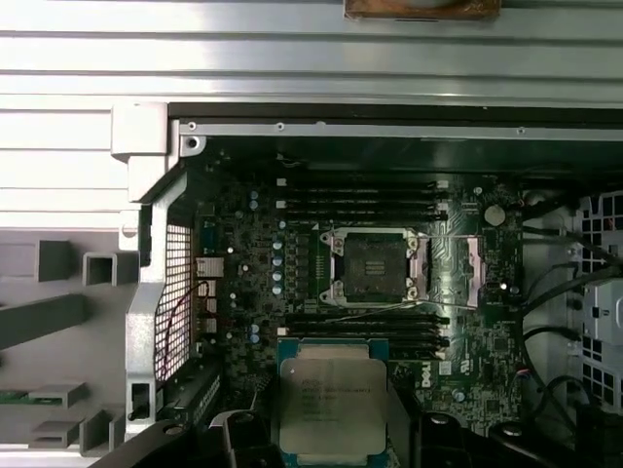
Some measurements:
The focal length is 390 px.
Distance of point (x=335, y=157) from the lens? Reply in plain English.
The depth of point (x=335, y=157) is 317 millimeters.
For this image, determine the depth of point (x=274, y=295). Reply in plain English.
From the viewpoint of this photo, point (x=274, y=295) is 365 millimeters away.
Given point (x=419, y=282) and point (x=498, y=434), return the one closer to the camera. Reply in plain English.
From the camera's viewpoint, the closer of point (x=419, y=282) and point (x=498, y=434) is point (x=498, y=434).
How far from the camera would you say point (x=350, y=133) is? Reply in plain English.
In camera coordinates, point (x=350, y=133) has a depth of 218 millimeters.
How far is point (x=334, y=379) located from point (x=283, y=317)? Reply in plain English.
The vector from point (x=334, y=379) to point (x=283, y=317) has a length of 216 millimeters.
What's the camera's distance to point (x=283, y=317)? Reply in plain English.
Seen from the camera, point (x=283, y=317) lies at a depth of 365 millimeters.
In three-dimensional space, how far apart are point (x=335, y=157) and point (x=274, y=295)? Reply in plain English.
The direct distance between point (x=335, y=157) and point (x=274, y=295) works out to 141 millimeters.
